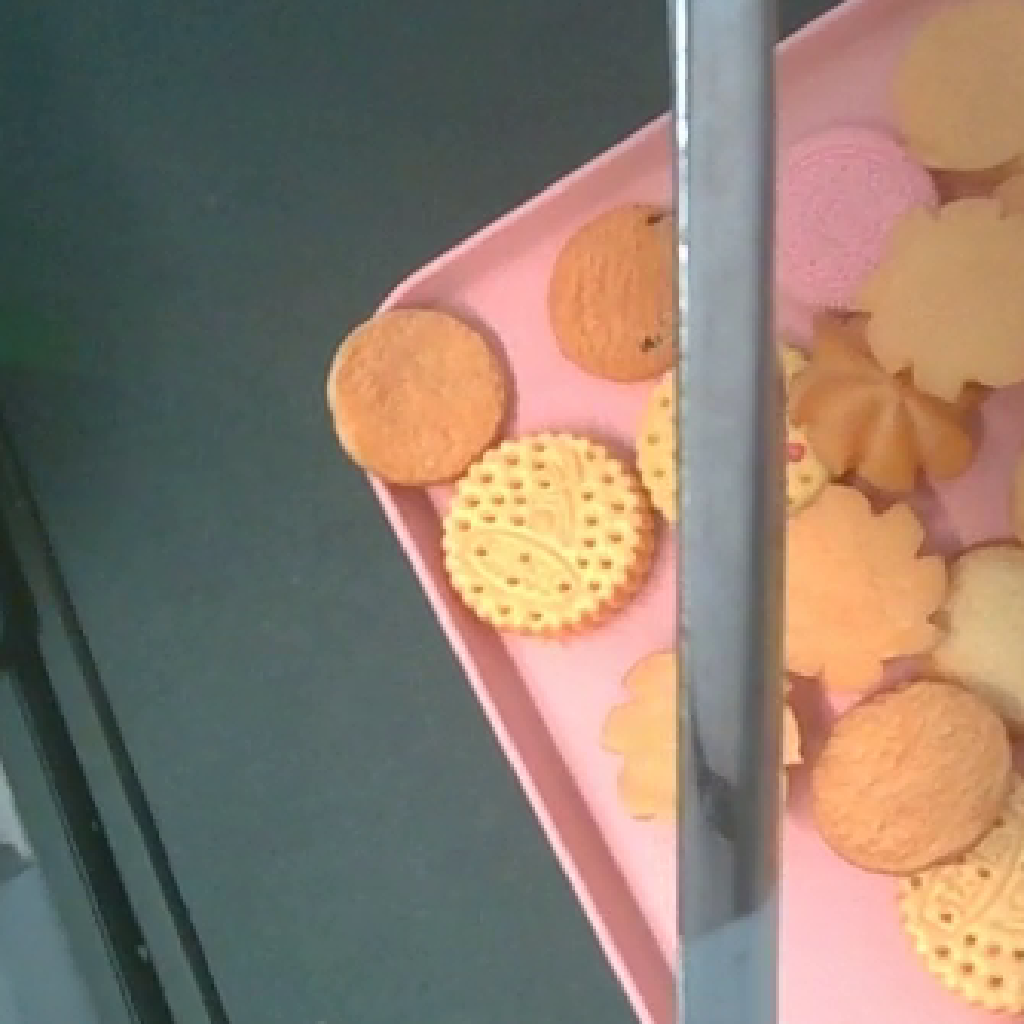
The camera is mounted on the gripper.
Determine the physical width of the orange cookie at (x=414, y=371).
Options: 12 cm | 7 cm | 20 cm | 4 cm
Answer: 4 cm
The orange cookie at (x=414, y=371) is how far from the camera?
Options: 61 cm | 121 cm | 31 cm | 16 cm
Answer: 31 cm
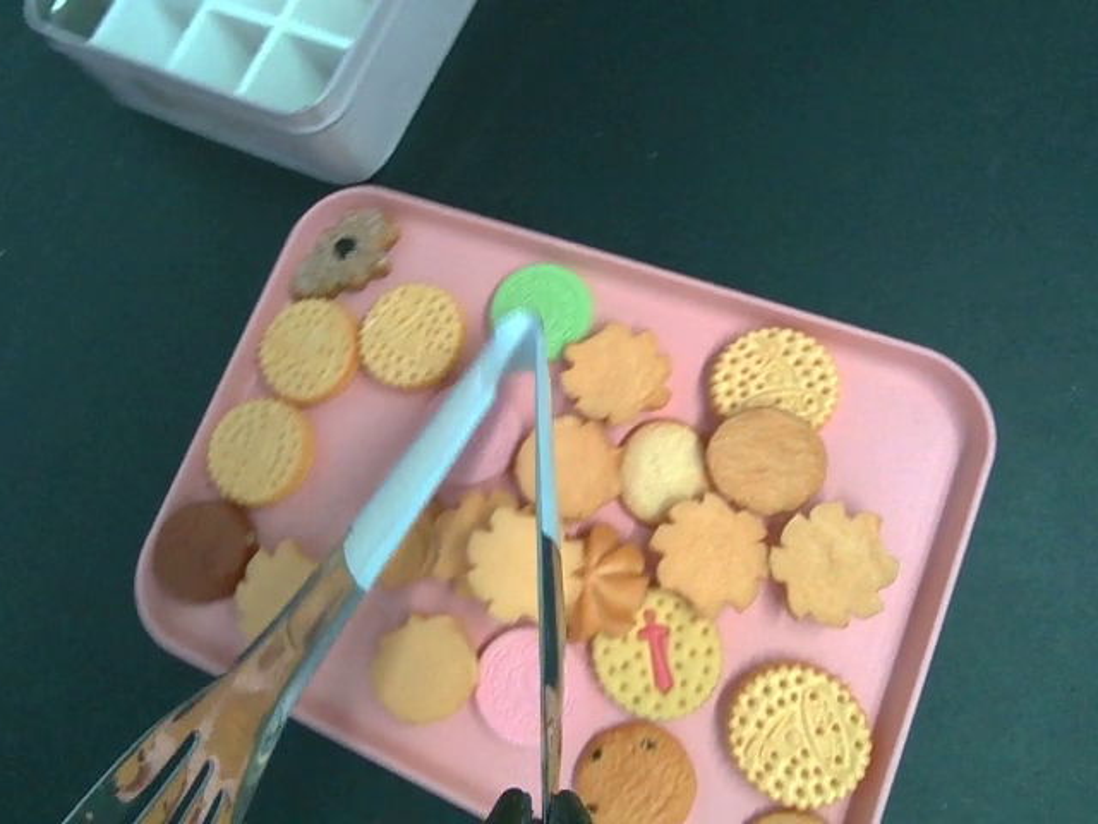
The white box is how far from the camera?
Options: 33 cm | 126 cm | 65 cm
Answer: 33 cm
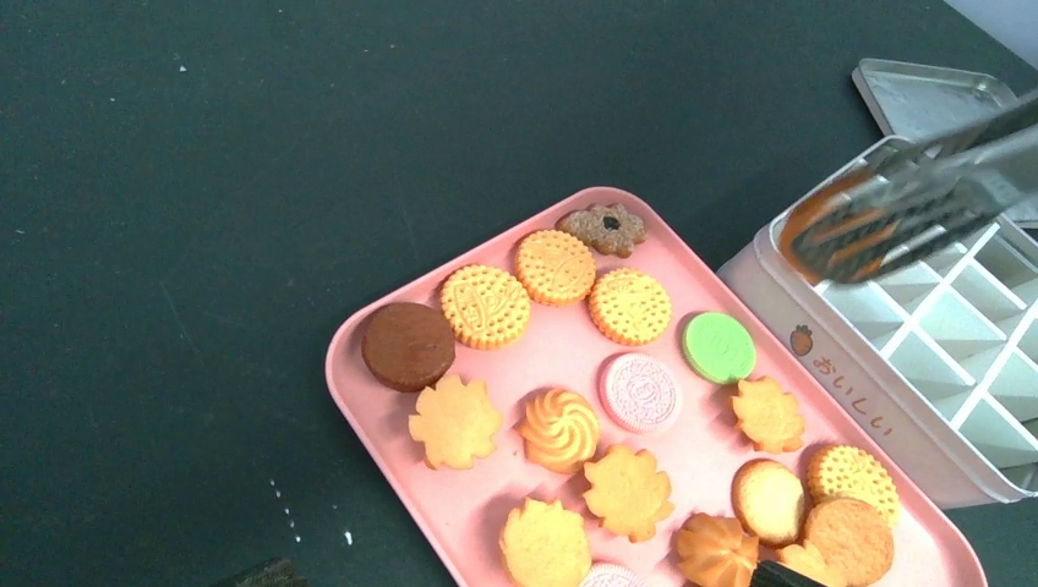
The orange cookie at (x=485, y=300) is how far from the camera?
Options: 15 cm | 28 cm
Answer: 28 cm
